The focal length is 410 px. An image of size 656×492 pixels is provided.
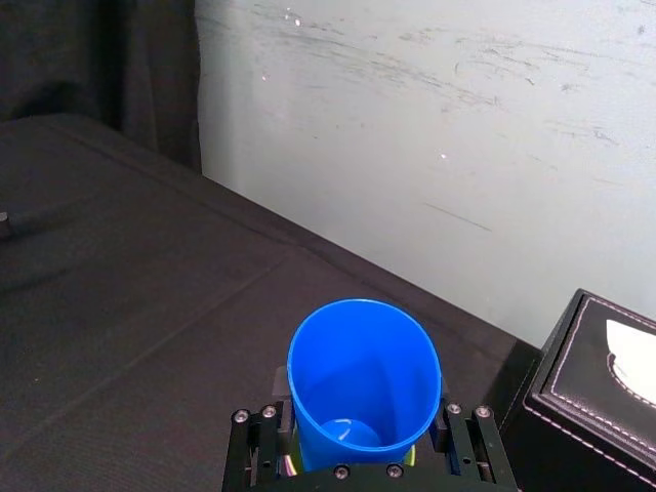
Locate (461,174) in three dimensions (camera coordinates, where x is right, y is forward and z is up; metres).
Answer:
(0.200, 0.621, 0.120)

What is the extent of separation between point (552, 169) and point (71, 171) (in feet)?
2.180

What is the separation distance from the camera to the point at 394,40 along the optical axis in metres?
0.598

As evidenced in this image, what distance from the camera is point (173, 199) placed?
53.1cm

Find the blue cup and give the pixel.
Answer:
(364, 381)

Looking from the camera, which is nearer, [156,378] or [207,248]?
[156,378]

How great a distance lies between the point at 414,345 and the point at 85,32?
0.780 m

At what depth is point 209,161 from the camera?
1.016 m

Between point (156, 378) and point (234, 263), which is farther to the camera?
point (234, 263)

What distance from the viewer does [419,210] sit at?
2.277ft

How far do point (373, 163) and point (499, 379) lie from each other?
459mm

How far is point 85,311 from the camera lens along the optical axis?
14.40 inches

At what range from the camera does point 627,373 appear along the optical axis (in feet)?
0.775

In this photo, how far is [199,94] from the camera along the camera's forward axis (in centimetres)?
93.0

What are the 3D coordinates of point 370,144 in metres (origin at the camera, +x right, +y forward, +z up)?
(0.067, 0.700, 0.188)

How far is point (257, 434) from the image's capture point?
0.495 feet

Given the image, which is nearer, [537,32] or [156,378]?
[156,378]

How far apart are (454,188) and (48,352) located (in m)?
0.557
